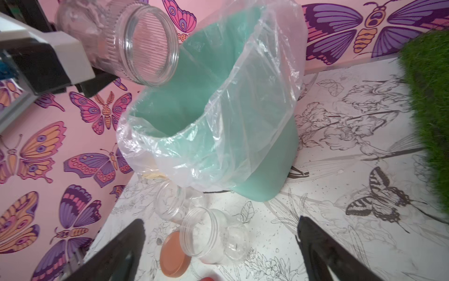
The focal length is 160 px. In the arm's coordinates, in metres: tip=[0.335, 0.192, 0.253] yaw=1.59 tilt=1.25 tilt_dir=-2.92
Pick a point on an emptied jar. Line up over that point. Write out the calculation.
Emptied jar: at (127, 34)
Where the gripper would land: (301, 266)
Offset right in the picture ≈ -0.055 m
Offset up in the picture ≈ 0.151 m
Picture right, in the arm's axes = (cos(yaw), sin(yaw)) = (cos(1.59), sin(1.59)) = (-0.019, 1.000)
Picture up, in the arm's axes = (-sin(yaw), cos(yaw)) = (-1.000, -0.019)
Move = offset right × picture right + offset up × picture up = -0.055 × (-0.019, 1.000) + 0.151 × (-1.000, -0.019) = (-0.150, -0.058) m
Target = tip + move = (0.335, 0.192) + (-0.150, -0.058) = (0.185, 0.134) m
Length of the move = √((-0.150)² + (-0.058)²) = 0.161 m
Lined up already (within 0.02 m)? 0.161 ≥ 0.02, so no
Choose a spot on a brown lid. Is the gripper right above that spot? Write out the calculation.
Brown lid: at (175, 260)
Where the gripper would land: (301, 266)
Offset right in the picture ≈ -0.256 m
Offset up in the picture ≈ 0.018 m
Picture right, in the arm's axes = (cos(yaw), sin(yaw)) = (cos(1.59), sin(1.59)) = (-0.019, 1.000)
Picture up, in the arm's axes = (-sin(yaw), cos(yaw)) = (-1.000, -0.019)
Move = offset right × picture right + offset up × picture up = -0.256 × (-0.019, 1.000) + 0.018 × (-1.000, -0.019) = (-0.013, -0.256) m
Target = tip + move = (0.335, 0.192) + (-0.013, -0.256) = (0.322, -0.064) m
Length of the move = √((-0.013)² + (-0.256)²) = 0.256 m
Lined up (within 0.02 m)? 0.256 ≥ 0.02, so no
